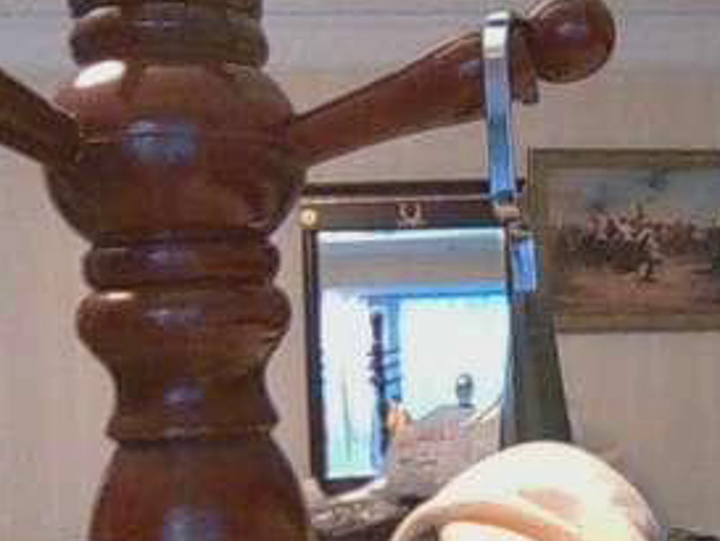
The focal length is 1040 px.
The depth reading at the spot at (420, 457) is 3.08 m.
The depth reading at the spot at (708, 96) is 3.48 m.
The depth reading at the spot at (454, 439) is 3.07 m.
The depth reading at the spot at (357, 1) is 3.48 m.
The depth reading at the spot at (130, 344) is 0.35 m.
